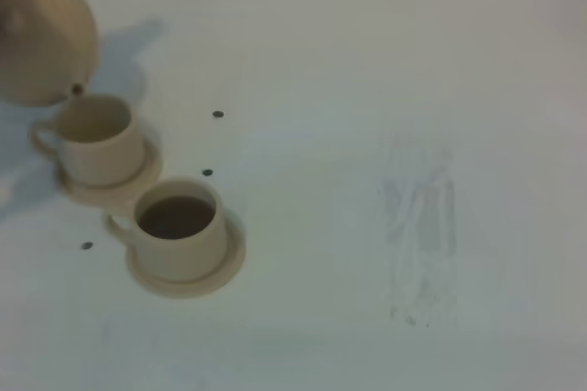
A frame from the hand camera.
**Is the small tan teacup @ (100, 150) more than 120 mm in width?**
no

**Would the handle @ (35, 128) need to be nudged right or left to be horizontally centred in the image?**
right

**Should the small tan teacup go left or right if it is to be horizontally centred in this photo?**
right

